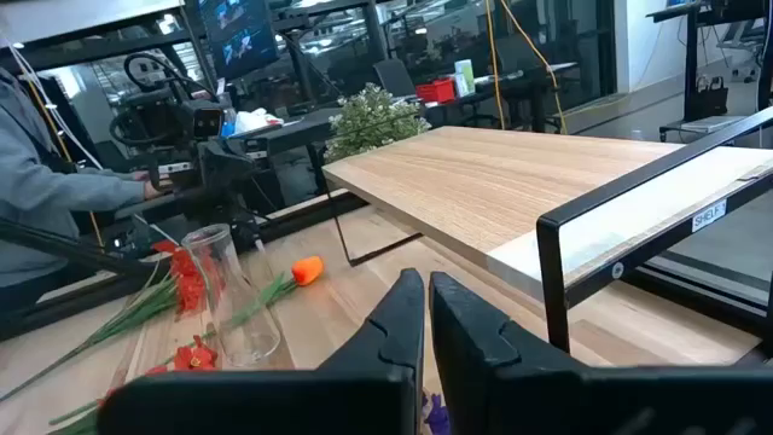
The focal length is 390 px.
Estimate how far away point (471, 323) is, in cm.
7.3
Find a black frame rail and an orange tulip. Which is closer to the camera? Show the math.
Black frame rail: at (564, 296), depth ≈ 16.7 cm
Orange tulip: at (307, 267), depth ≈ 53.9 cm
Comparison: 16.7 < 53.9
Closer to the camera: black frame rail
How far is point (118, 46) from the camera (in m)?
3.055
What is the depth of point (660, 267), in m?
0.371
